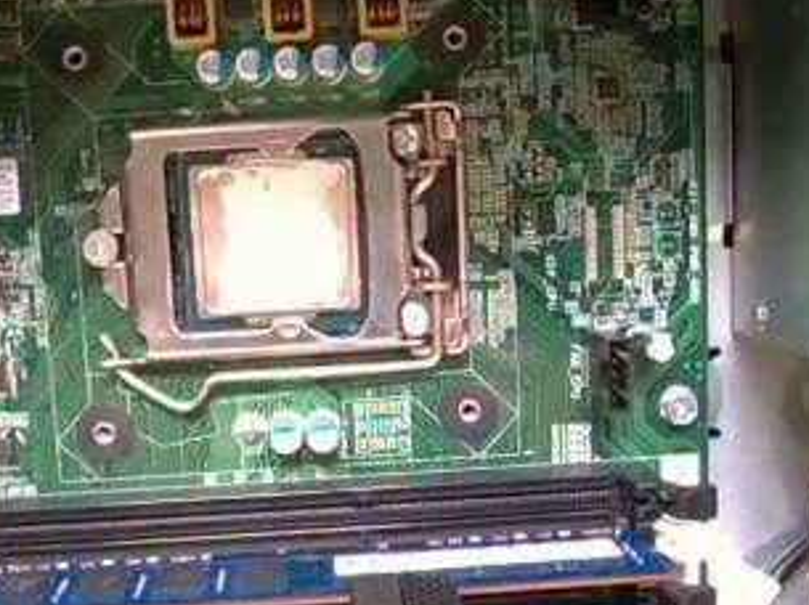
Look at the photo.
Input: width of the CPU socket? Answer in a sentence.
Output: The true width of the CPU socket is 5.1 centimeters.
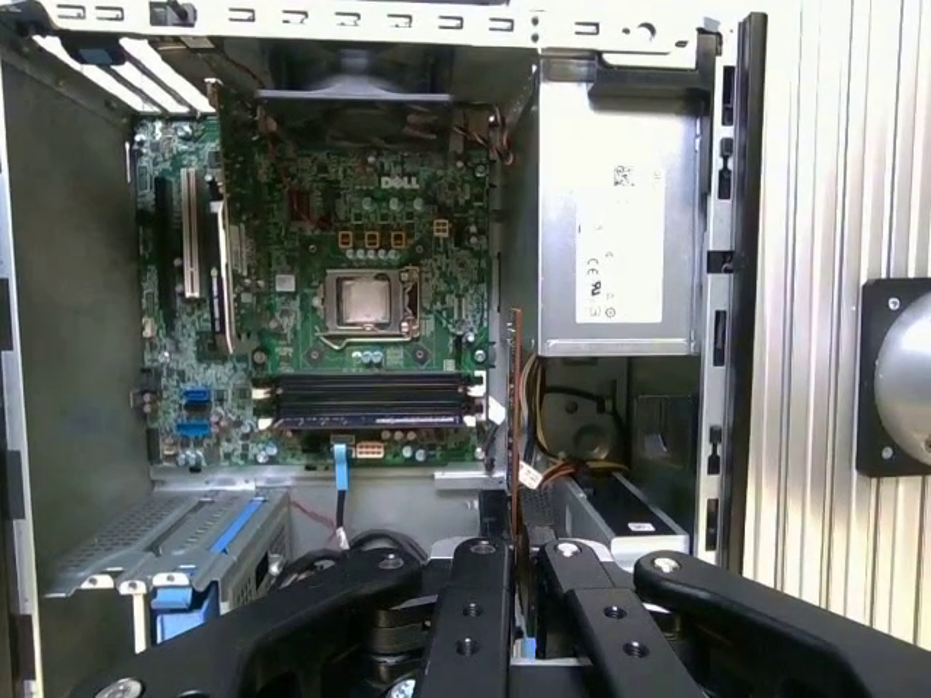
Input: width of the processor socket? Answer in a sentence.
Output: The true width of the processor socket is 4.7 centimeters.
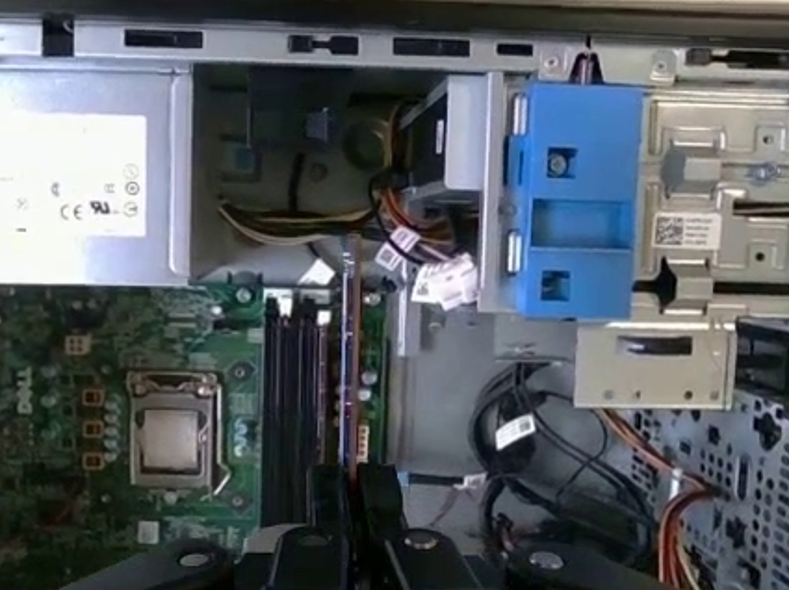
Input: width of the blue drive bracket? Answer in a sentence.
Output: The true width of the blue drive bracket is 4.5 centimeters.
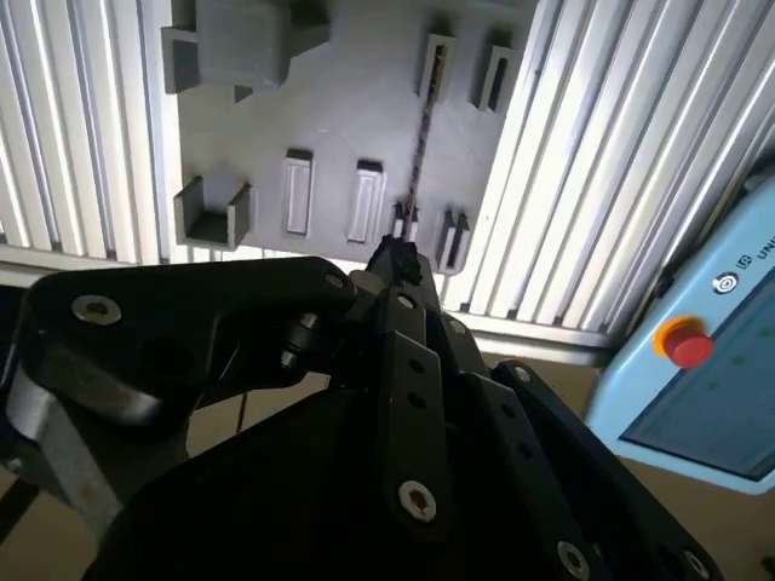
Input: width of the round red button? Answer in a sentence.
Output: The true width of the round red button is 3.0 centimeters.
